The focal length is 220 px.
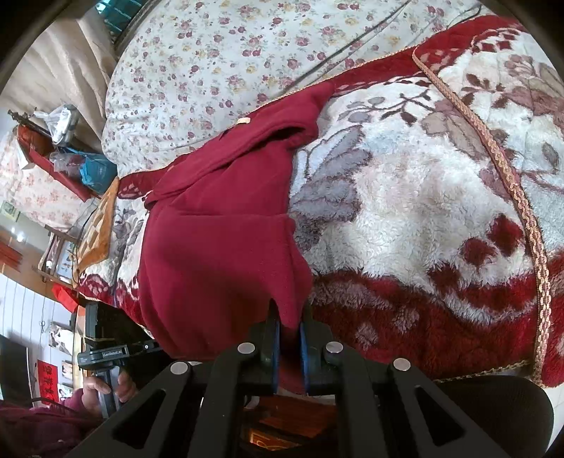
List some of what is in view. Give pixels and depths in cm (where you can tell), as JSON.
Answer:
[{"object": "dark red fleece garment", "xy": [219, 226], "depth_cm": 13.9}, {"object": "floral sheet", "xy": [247, 63]}]

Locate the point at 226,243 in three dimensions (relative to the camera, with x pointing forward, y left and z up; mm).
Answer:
(132, 35, 4)

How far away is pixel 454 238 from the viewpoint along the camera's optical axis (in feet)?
0.366

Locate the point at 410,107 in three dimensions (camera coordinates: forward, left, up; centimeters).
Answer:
(18.1, -14.8, 16.6)

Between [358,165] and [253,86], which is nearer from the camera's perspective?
[358,165]

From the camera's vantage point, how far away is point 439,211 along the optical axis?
0.124 m

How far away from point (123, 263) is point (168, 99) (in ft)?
1.669

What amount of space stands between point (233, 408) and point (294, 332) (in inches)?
2.05

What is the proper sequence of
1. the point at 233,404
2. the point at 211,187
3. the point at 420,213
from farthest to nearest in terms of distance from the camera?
the point at 211,187 → the point at 420,213 → the point at 233,404

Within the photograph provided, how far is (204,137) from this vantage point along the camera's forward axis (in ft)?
1.753

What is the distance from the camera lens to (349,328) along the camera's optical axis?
14.0 centimetres

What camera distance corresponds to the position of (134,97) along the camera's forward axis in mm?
490

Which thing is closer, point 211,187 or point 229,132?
point 211,187

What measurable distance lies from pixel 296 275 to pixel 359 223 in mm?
78

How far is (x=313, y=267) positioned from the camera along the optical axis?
0.168 m

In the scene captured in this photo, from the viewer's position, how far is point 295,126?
0.218 metres

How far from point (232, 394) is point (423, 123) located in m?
0.257

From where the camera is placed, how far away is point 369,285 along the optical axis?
0.140m
